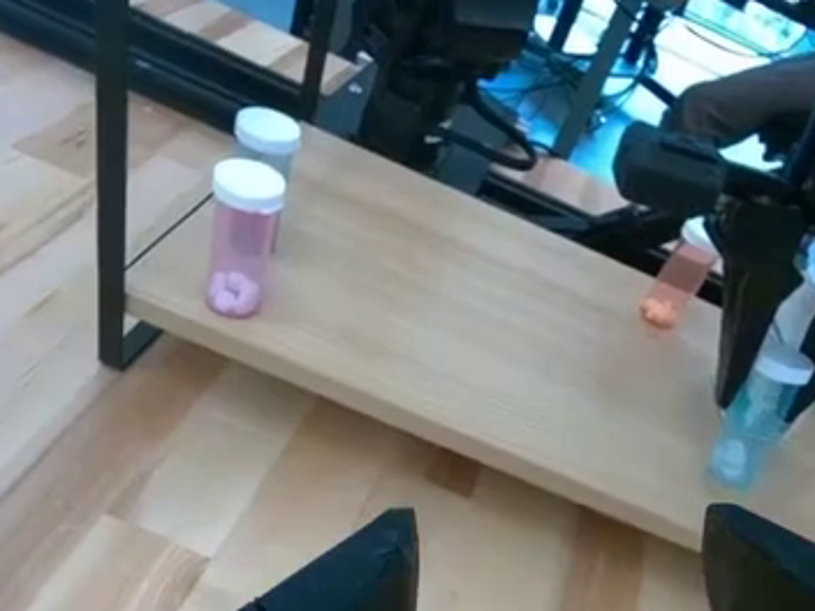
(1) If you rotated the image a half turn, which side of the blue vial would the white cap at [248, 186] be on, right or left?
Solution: Right.
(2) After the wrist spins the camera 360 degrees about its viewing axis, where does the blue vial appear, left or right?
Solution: Right.
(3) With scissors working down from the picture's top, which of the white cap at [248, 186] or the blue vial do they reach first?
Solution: The white cap.
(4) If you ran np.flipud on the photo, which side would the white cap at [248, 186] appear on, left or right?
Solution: Left.
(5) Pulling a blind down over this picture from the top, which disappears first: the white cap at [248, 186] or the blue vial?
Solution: The white cap.
